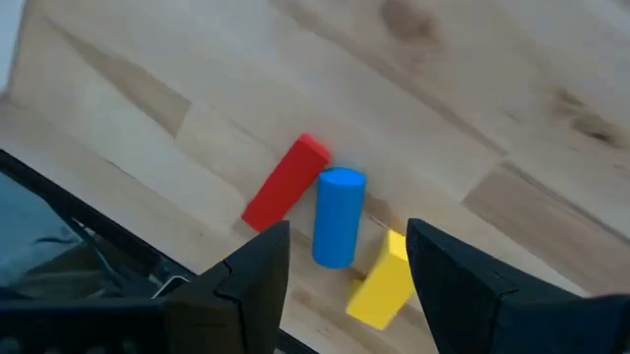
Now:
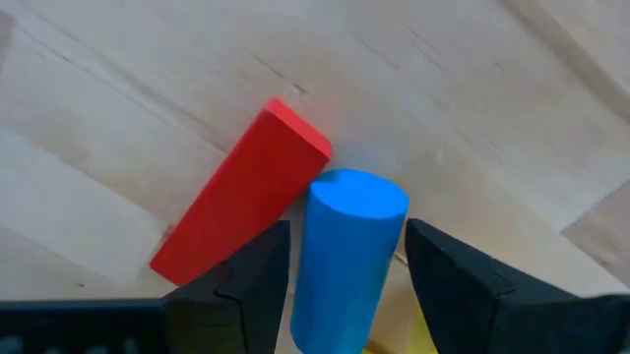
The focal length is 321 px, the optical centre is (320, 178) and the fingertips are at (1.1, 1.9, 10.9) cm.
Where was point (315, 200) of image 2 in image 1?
[321, 179]
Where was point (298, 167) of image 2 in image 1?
[314, 165]
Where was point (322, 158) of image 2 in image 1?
[325, 161]
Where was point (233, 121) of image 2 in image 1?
[284, 145]
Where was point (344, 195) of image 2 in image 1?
[334, 177]
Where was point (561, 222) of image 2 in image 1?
[458, 196]
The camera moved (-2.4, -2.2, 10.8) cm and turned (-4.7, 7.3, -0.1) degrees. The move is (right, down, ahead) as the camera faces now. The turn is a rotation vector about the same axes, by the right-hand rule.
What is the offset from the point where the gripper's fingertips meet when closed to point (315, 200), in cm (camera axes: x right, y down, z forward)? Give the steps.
Same point in image 1: (321, 179)
Lens distortion: small
Without the rotation = (321, 179) rotated by (4.7, -7.3, 0.1) degrees = (280, 152)
Shift in y = 152 - 200 = -48 px
Pixels from centre = 152 - 178 = -26 px
Depth = (focal length * move down - pixels from centre * move ahead) / shift = (321 * (-2.2) - (-26) * 10.8) / (-48) = (-706.2 - (-280.8)) / (-48) = -425.4 / (-48) = 8.9 cm
Right of the camera = (x - centre x) * depth / focal length = (315 - 320) * 8.9 / 321 = -0.1 cm
Down from the camera = (y - centre y) * depth / focal length = (200 - 178) * 8.9 / 321 = 0.6 cm
Offset = (right, down, depth) - fingertips = (-0.1, 0.6, 8.9) - (1.1, 1.9, 10.9) = (-1.2, -1.3, -2.0) cm
Between the fingers? no
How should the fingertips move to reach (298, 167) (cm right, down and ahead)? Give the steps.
Same point in image 1: (314, 165)
Lens distortion: small
Without the rotation = (314, 165) rotated by (4.7, -7.3, 0.1) degrees = (273, 138)
Shift in y = 138 - 167 = -29 px
Pixels from centre = 138 - 178 = -40 px
Depth = (focal length * move down - pixels from centre * move ahead) / shift = (321 * (-2.2) - (-40) * 10.8) / (-29) = (-706.2 - (-432)) / (-29) = -274.2 / (-29) = 9.5 cm
Right of the camera = (x - centre x) * depth / focal length = (298 - 320) * 9.5 / 321 = -0.7 cm
Down from the camera = (y - centre y) * depth / focal length = (167 - 178) * 9.5 / 321 = -0.3 cm
Offset = (right, down, depth) - fingertips = (-0.7, -0.3, 9.5) - (1.1, 1.9, 10.9) = (-1.8, -2.2, -1.4) cm
Between the fingers? no
